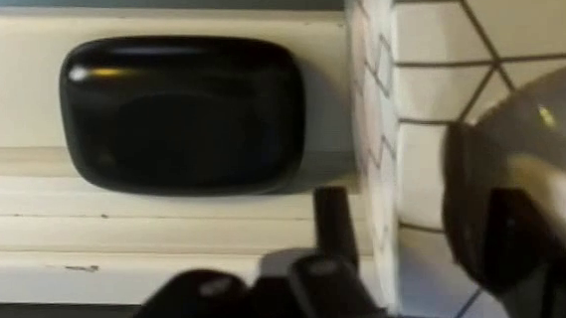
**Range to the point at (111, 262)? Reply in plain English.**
The point at (111, 262) lies at roughly 0.254 m from the camera.

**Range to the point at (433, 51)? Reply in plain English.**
The point at (433, 51) lies at roughly 0.137 m from the camera.

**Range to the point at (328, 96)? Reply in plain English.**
The point at (328, 96) lies at roughly 0.280 m from the camera.

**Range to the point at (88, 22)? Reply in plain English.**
The point at (88, 22) lies at roughly 0.270 m from the camera.

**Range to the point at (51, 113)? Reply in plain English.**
The point at (51, 113) lies at roughly 0.287 m from the camera.

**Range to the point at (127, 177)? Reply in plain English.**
The point at (127, 177) lies at roughly 0.270 m from the camera.

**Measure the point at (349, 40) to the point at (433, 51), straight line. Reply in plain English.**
Straight-line distance, the point at (349, 40) to the point at (433, 51): 0.124 m.

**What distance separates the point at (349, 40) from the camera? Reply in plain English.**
In camera coordinates, the point at (349, 40) has a depth of 0.259 m.

